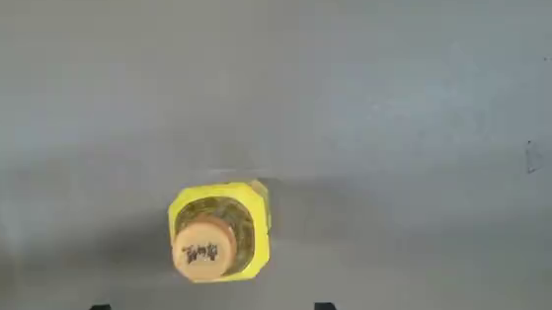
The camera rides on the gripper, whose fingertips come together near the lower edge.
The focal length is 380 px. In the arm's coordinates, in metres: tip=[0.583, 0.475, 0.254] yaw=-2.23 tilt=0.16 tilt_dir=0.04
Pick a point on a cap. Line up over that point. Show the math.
Cap: at (204, 249)
Spot straight below the gripper: (231, 278)
Offset right in the picture ≈ -0.009 m
Offset up in the picture ≈ 0.020 m
Picture right, in the arm's axes = (cos(yaw), sin(yaw)) = (cos(-2.23), sin(-2.23)) = (-0.612, -0.790)
Picture up, in the arm's axes = (-sin(yaw), cos(yaw)) = (0.790, -0.612)
Move = offset right × picture right + offset up × picture up = -0.009 × (-0.612, -0.790) + 0.020 × (0.790, -0.612) = (0.021, -0.005) m
Goal = tip + move = (0.583, 0.475) + (0.021, -0.005) = (0.604, 0.470) m
Distance to move = √(0.021² + (-0.005)²) = 0.022 m
Lined up before the move (within 0.02 m)? 0.022 ≥ 0.02, so no
